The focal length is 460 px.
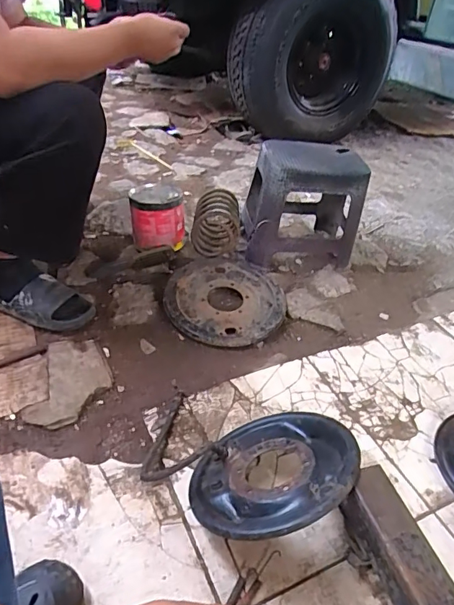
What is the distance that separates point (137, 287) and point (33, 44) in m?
0.597

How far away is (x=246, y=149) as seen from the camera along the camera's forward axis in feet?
6.753

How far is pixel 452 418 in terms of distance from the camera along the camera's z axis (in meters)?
0.953

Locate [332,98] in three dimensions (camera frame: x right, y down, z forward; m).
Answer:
(0.440, -0.853, 1.942)

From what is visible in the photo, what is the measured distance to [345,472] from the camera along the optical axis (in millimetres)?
667

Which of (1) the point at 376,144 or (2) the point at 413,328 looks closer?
(2) the point at 413,328

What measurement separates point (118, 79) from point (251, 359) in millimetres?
2221

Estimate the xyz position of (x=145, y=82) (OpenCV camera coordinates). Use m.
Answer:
(-0.451, -1.218, 2.564)

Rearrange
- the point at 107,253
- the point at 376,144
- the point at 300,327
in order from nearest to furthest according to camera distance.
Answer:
1. the point at 300,327
2. the point at 107,253
3. the point at 376,144

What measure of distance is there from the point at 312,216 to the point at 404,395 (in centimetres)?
71.9

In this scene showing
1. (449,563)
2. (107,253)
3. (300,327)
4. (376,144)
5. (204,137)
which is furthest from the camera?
(376,144)

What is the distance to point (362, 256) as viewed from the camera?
148.2 centimetres

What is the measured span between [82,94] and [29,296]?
1.475ft

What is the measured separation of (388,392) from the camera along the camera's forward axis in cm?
101.8

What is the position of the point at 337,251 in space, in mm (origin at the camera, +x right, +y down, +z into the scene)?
(326, -149, 1367)

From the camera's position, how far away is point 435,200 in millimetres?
1780

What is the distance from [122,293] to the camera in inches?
46.81

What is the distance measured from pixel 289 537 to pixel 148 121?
1941 mm

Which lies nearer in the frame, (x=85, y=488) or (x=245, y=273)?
(x=85, y=488)

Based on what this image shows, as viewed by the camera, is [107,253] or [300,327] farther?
[107,253]

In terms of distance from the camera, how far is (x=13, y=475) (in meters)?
0.792

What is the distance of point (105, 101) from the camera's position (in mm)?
2280

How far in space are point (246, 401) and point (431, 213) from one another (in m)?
1.150
